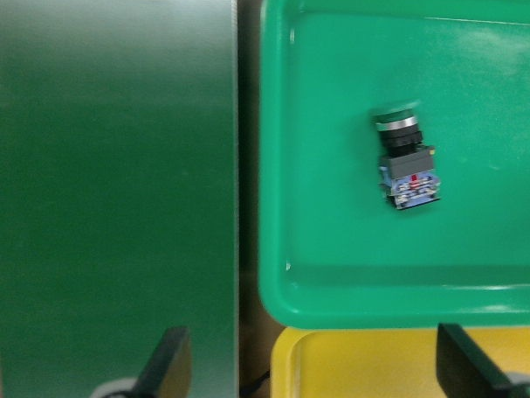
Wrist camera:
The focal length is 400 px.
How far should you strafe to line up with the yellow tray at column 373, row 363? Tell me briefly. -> Best guess: 65 mm to the right.
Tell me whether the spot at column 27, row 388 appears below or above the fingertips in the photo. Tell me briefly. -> In the photo, the spot at column 27, row 388 is below the fingertips.
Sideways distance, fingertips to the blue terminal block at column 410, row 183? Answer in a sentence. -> It comes to 81 mm to the right.
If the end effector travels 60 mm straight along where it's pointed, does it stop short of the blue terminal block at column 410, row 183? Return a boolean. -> true
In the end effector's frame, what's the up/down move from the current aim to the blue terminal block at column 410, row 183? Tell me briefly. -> Roughly 50 mm up.
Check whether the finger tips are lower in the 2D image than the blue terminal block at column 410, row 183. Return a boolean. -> True.
